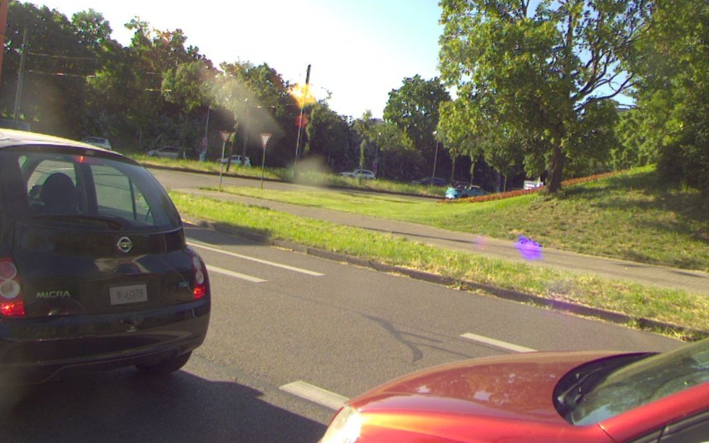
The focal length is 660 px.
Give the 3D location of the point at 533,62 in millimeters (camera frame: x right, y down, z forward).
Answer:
(5416, -4619, 19502)

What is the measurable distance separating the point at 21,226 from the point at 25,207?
0.11 m

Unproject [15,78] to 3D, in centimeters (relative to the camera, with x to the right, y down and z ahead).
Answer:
(-3221, -1316, 6422)

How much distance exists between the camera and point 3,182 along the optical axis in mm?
3716

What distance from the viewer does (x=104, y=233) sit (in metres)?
3.87

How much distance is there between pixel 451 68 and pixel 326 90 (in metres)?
27.1

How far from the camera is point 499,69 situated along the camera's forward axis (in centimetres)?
1955

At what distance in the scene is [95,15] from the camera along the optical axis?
74525 millimetres

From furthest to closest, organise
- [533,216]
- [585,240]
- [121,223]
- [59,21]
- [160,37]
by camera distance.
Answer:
[160,37] → [59,21] → [533,216] → [585,240] → [121,223]

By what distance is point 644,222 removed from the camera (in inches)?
754

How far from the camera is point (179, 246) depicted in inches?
171

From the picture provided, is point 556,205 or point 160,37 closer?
point 556,205

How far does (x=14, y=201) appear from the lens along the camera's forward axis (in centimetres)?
362

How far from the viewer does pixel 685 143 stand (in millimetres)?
21418

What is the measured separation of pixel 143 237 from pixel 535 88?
19109mm

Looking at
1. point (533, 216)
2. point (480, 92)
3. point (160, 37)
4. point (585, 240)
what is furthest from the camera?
point (160, 37)

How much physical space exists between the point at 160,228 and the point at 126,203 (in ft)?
1.11

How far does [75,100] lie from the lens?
6664 centimetres

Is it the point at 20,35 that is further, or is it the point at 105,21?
the point at 105,21

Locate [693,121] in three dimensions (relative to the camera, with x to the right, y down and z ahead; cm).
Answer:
(1152, -328, 2186)

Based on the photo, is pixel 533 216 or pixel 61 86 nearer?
pixel 533 216

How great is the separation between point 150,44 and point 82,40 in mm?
7019

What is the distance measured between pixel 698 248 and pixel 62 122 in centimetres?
6726
